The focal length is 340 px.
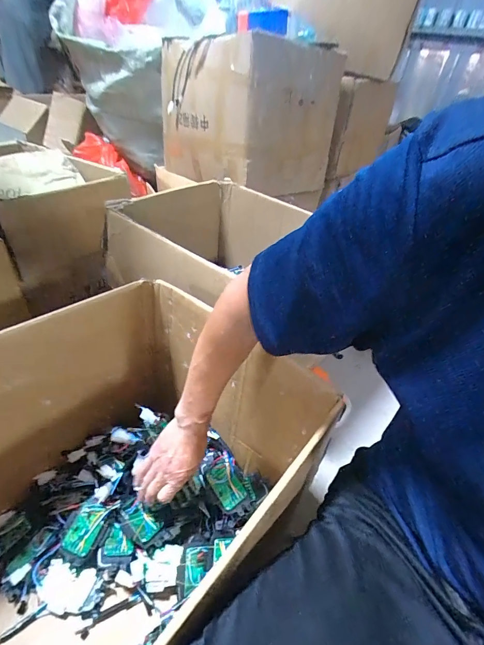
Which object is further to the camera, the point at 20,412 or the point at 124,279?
the point at 124,279

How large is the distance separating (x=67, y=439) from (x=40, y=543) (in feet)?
0.590

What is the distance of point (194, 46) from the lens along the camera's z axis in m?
1.110

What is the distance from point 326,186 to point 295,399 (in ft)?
3.781

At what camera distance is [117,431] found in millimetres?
620

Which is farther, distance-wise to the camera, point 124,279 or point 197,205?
point 197,205

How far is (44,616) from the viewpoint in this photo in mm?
557

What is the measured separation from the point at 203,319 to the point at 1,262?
0.521 meters

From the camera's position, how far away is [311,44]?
104.1 cm

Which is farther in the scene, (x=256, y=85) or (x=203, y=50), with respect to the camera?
(x=203, y=50)

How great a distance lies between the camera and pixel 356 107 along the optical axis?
1338 mm

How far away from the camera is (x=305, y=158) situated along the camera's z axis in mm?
1300

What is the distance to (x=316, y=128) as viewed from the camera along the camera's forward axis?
49.30 inches

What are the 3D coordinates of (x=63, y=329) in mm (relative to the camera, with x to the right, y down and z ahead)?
(-299, 13, 572)

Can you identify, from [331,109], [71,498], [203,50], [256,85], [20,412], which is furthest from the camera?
[331,109]

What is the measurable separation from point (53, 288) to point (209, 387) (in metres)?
0.838

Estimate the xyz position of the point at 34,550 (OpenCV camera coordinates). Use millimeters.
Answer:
(-371, 408, 611)

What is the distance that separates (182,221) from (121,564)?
38.13 inches

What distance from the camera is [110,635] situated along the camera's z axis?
555 millimetres

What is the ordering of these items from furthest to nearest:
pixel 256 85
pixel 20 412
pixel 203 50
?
pixel 203 50, pixel 256 85, pixel 20 412

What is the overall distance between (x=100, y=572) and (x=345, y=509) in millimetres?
465

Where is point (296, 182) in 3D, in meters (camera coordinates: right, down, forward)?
(0.209, -0.543, 1.323)

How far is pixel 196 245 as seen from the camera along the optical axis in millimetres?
1314
